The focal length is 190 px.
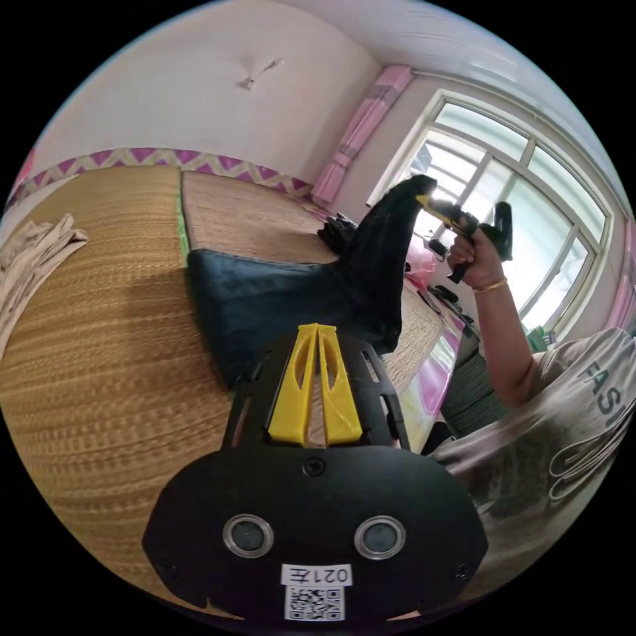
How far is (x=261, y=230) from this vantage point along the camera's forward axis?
2.044ft

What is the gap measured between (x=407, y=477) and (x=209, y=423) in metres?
0.204

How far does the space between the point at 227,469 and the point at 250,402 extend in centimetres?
3.2

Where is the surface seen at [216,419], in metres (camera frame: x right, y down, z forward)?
(-0.117, 0.107, 0.175)

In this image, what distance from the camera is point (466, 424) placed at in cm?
118.4

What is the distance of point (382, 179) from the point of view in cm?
143.8

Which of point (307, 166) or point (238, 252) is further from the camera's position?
point (307, 166)

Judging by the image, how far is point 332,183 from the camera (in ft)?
5.550

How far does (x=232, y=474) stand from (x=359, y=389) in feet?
0.196

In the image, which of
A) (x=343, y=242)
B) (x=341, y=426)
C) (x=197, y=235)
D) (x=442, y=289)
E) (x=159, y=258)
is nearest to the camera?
(x=341, y=426)

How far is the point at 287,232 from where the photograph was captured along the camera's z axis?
73.0cm

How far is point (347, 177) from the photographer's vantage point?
165.4 cm

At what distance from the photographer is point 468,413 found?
117.8cm

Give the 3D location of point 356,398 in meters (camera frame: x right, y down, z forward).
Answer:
(0.015, 0.032, 0.075)

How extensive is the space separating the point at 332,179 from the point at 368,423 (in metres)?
2.249

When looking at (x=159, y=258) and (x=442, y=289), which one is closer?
(x=159, y=258)

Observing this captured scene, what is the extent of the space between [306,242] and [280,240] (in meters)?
0.149

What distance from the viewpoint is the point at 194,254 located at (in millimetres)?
286

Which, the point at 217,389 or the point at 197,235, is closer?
the point at 217,389

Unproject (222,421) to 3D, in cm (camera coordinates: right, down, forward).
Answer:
(-11.0, 10.9, 17.7)

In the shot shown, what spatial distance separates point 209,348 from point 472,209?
2030 millimetres

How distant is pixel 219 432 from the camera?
16.6 centimetres

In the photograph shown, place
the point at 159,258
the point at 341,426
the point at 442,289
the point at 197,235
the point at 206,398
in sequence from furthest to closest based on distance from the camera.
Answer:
1. the point at 442,289
2. the point at 197,235
3. the point at 159,258
4. the point at 206,398
5. the point at 341,426
